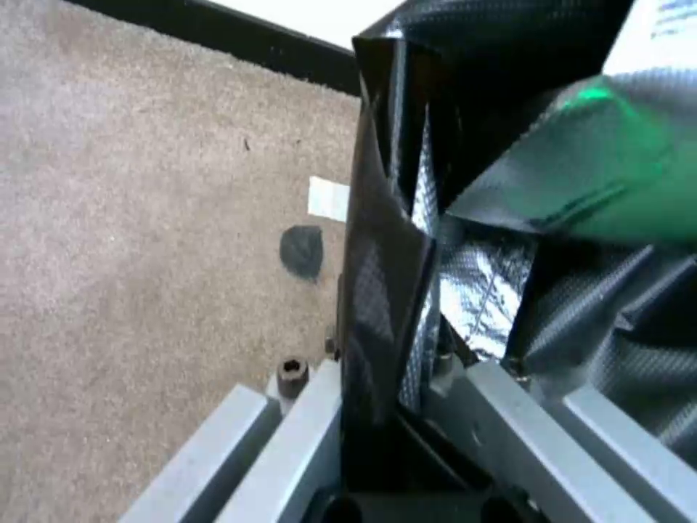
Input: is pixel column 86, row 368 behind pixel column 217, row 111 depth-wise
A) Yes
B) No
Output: B
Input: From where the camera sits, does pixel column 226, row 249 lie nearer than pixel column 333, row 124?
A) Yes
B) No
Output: A
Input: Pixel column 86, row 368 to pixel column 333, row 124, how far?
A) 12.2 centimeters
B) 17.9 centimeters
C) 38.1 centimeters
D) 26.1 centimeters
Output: C
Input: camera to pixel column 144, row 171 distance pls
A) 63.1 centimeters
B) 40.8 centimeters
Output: B
